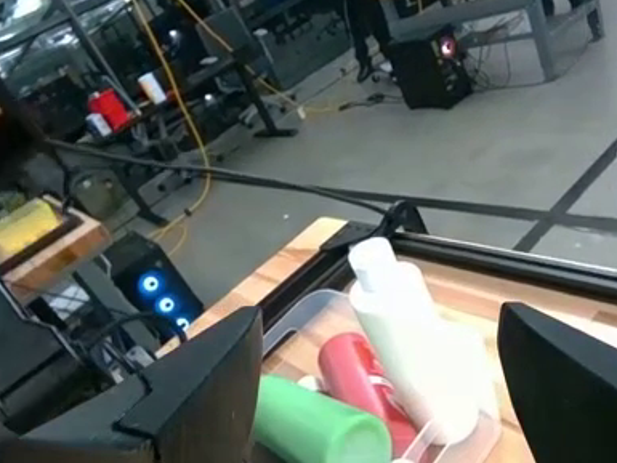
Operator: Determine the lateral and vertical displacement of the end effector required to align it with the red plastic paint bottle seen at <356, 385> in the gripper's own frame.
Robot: 0.001 m to the right, 0.188 m down.
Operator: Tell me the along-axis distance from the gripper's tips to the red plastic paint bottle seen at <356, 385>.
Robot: 0.241 m.
